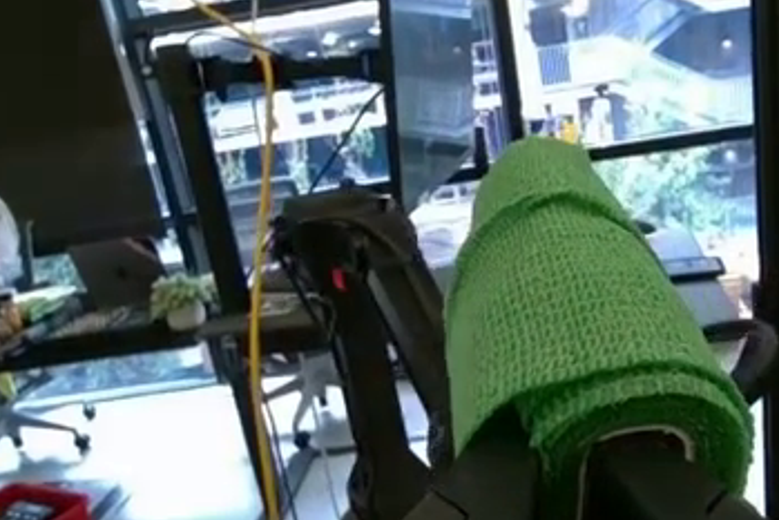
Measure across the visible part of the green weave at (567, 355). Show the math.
Real span ≈ 4.0 cm
Opposite edges: (453, 428), (672, 290)
Span in pixels = √((672 − 453)² + (428 − 290)²) = 259 px
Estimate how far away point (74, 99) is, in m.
3.167
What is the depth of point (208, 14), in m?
3.068
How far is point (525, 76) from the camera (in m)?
3.243
